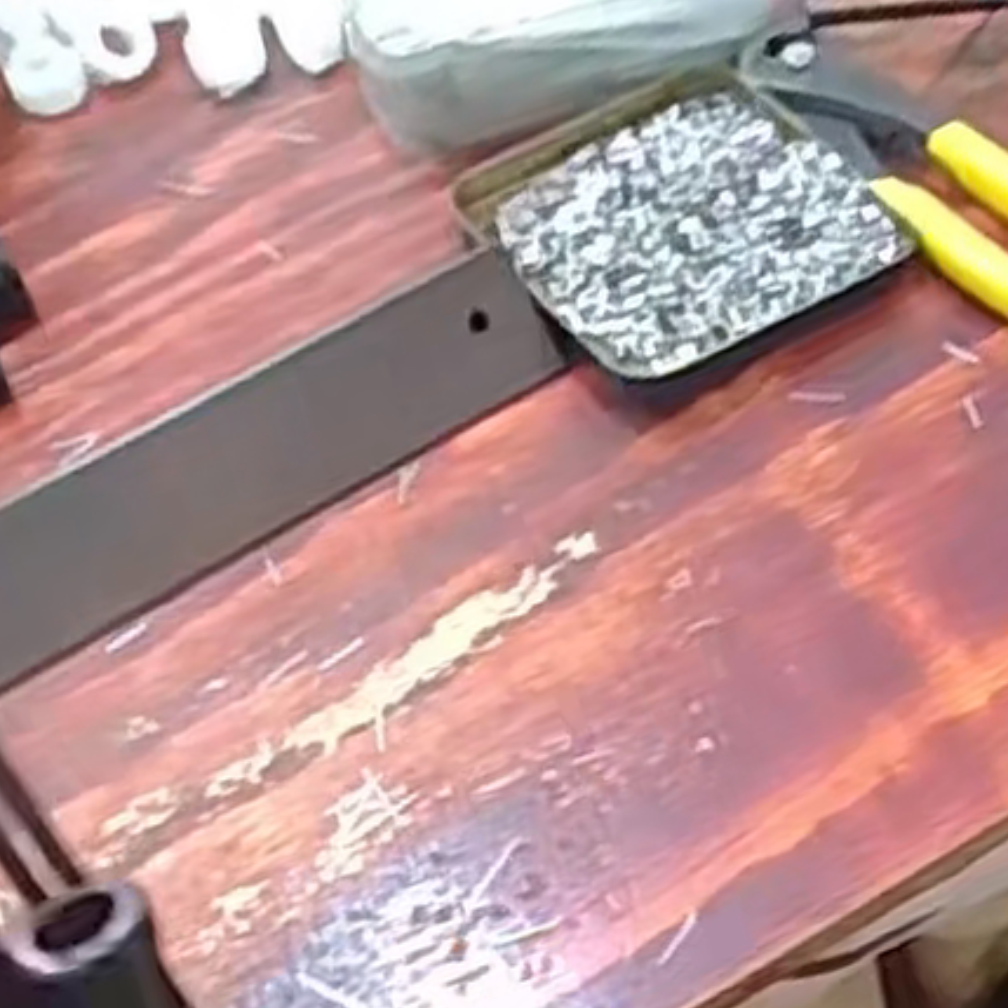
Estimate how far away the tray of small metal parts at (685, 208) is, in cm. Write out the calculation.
Edge pixels: (545, 319), (870, 157)
Physical span ≈ 9.8 cm
Apparent span = √((870 - 545)² + (319 - 157)²) = 363 px
Focal length ≈ 1710 px
Distance = focal length · physical span / apparent span = 1710 · 9.8 / 363 = 46.2 cm
